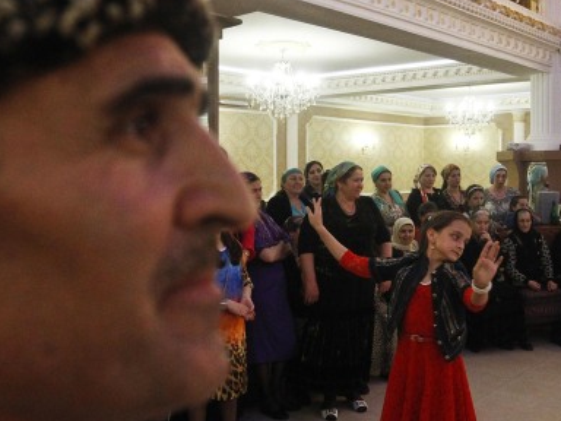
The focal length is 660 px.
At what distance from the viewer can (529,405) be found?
13.4 feet

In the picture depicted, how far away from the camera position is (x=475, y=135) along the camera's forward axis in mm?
14118

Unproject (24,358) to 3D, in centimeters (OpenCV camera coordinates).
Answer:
(-16, 9, 42)

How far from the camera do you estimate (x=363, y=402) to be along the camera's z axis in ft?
13.6

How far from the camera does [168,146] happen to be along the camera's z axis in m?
0.47

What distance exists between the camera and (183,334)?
474 millimetres

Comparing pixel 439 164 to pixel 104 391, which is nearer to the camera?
pixel 104 391

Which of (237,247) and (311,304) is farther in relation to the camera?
(311,304)

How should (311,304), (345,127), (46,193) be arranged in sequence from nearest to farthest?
(46,193), (311,304), (345,127)

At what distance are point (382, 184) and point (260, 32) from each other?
3025 mm

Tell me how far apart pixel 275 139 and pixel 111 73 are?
479 inches

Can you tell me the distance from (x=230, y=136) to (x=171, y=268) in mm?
11519

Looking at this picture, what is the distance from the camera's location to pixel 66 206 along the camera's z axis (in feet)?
1.39

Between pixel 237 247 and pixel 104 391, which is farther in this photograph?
pixel 237 247

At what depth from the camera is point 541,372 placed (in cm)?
480

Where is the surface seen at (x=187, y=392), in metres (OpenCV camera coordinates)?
(-0.06, 0.13, 0.48)

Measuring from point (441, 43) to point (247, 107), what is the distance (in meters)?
6.16

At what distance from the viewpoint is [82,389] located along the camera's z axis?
44 cm

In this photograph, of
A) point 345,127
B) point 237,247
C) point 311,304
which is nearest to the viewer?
point 237,247

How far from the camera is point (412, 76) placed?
393 inches

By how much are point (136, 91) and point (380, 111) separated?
13993 mm

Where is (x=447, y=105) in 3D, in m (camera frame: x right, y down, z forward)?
(3.62, -2.26, 14.06)

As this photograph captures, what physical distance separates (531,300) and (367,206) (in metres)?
2.28
